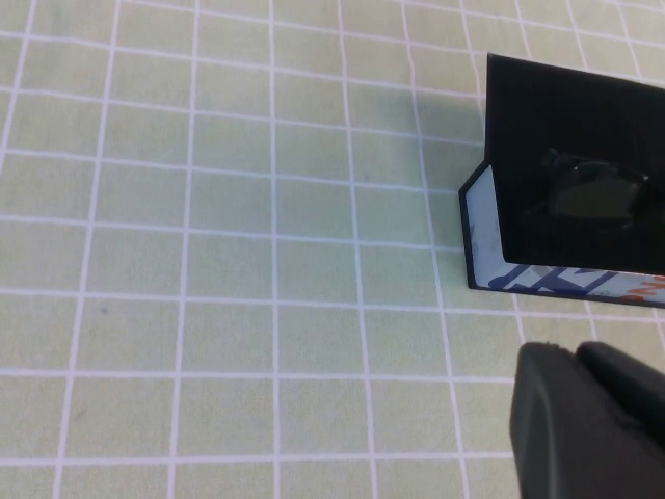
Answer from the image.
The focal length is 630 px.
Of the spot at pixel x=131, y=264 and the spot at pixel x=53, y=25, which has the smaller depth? spot at pixel x=131, y=264
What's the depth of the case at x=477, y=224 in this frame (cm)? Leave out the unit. 37.3
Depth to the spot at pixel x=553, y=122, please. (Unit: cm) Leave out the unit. 36.9
